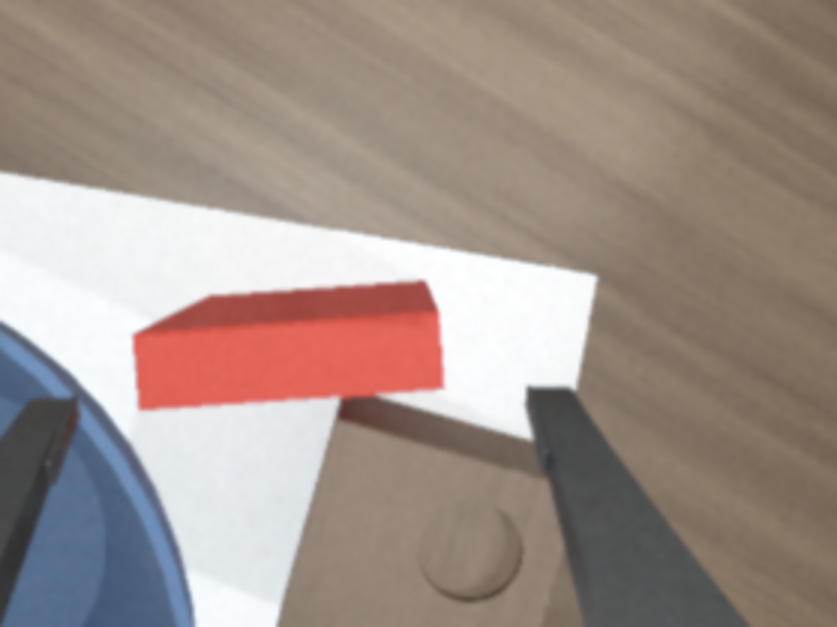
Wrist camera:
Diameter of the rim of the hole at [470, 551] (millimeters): 26mm
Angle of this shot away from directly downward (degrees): 7°
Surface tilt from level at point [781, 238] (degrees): 0°
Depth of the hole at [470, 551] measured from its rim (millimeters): 3mm
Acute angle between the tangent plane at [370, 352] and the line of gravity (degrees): 90°
